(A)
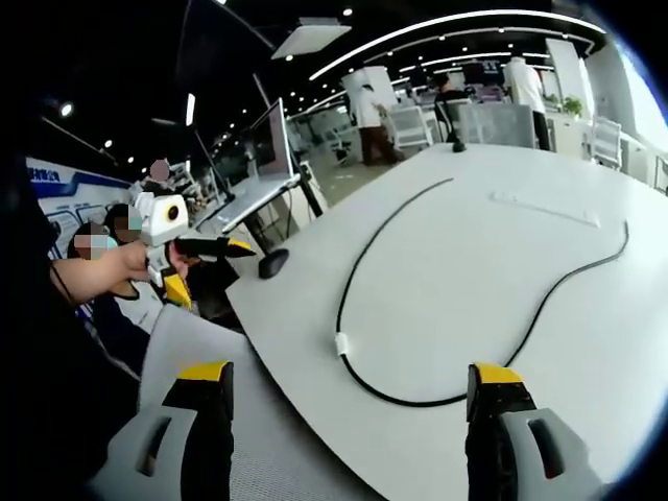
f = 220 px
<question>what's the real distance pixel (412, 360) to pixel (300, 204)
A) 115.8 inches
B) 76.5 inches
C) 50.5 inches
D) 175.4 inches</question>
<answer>B</answer>
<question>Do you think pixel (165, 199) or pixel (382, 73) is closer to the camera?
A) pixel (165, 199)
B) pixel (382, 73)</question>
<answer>A</answer>
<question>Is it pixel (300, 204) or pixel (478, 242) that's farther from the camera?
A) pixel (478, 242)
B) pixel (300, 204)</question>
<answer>B</answer>
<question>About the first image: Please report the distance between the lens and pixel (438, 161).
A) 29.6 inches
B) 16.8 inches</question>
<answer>A</answer>
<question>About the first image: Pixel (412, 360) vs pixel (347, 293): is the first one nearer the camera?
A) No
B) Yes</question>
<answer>B</answer>
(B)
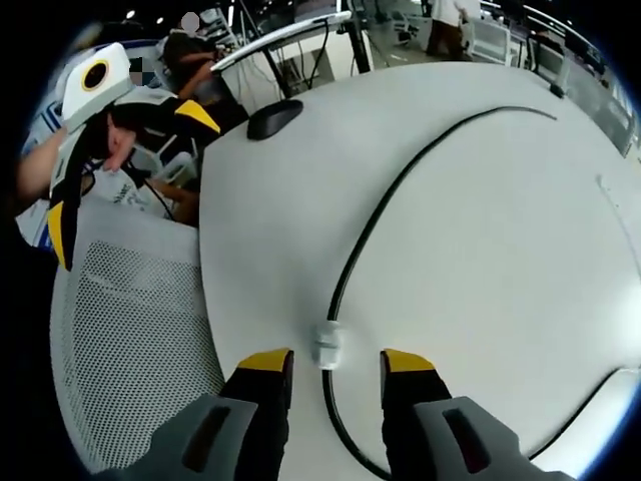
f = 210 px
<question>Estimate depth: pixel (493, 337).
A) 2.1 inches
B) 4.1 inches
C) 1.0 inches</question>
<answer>B</answer>
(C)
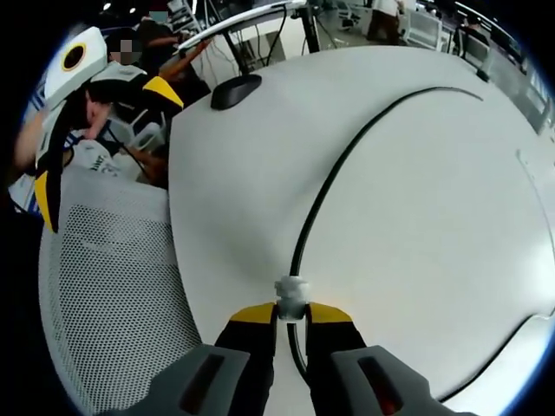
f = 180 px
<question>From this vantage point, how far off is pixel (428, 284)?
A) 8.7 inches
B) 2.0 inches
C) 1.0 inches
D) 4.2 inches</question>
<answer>D</answer>
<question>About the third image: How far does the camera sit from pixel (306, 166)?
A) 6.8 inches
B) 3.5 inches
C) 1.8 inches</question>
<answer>A</answer>
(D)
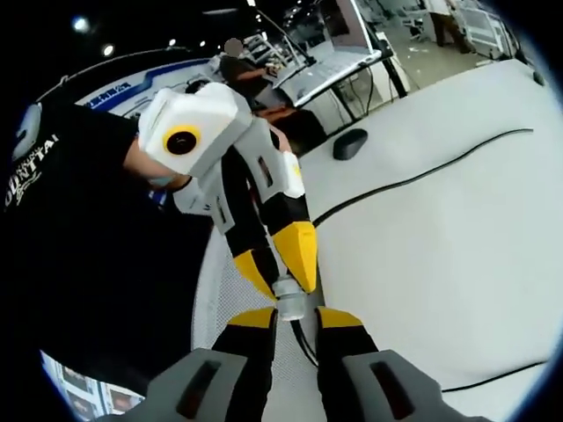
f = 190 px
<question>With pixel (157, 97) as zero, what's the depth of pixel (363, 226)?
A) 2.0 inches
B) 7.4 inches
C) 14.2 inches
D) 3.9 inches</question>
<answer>B</answer>
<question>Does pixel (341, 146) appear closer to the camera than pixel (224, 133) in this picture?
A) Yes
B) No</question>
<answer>B</answer>
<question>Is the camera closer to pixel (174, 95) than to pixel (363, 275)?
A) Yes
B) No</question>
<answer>A</answer>
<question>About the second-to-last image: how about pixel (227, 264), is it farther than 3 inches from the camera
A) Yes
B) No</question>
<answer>A</answer>
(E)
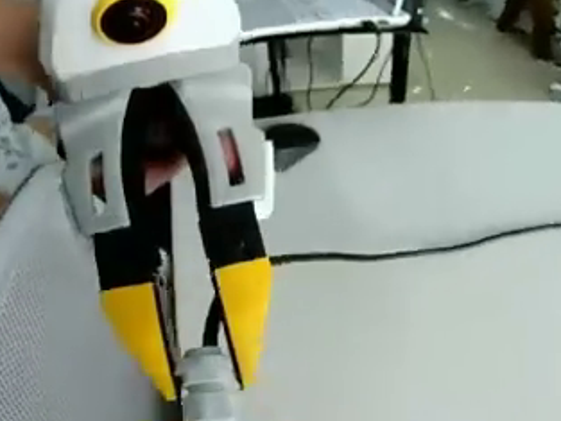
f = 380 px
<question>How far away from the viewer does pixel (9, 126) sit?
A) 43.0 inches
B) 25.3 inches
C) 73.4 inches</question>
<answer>B</answer>
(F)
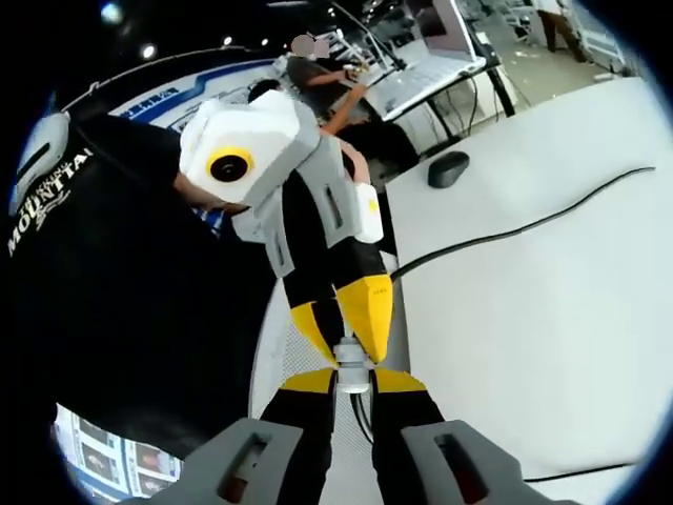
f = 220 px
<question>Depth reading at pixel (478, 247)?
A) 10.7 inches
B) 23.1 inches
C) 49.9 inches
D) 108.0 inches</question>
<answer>A</answer>
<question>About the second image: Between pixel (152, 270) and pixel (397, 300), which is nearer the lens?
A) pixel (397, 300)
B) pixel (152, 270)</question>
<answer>A</answer>
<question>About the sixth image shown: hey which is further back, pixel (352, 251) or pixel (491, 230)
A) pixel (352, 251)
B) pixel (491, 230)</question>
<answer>B</answer>
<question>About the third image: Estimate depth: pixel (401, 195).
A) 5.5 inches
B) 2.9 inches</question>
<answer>A</answer>
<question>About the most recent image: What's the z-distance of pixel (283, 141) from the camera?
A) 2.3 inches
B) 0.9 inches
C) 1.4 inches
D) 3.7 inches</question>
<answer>D</answer>
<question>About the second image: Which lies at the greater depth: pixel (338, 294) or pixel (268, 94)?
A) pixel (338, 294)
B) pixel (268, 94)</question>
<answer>B</answer>
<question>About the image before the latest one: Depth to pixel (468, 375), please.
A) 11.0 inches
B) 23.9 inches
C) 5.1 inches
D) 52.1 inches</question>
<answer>A</answer>
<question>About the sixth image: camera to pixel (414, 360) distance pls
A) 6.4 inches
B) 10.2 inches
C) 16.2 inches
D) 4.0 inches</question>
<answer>B</answer>
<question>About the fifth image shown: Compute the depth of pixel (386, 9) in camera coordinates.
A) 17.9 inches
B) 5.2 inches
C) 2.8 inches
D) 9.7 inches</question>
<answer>A</answer>
